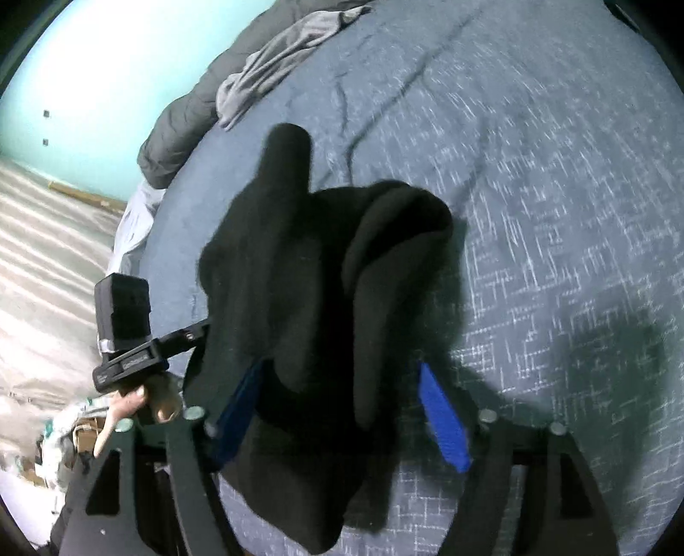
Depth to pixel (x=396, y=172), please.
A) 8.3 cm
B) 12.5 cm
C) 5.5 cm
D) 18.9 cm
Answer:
D
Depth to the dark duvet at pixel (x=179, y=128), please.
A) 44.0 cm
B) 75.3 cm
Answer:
B
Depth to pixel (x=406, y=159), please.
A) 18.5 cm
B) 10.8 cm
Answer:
A
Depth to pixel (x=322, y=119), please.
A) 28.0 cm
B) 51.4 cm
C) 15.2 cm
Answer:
A
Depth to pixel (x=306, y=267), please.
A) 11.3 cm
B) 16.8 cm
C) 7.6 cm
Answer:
A
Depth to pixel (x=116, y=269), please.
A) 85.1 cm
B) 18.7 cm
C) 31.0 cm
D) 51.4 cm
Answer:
A
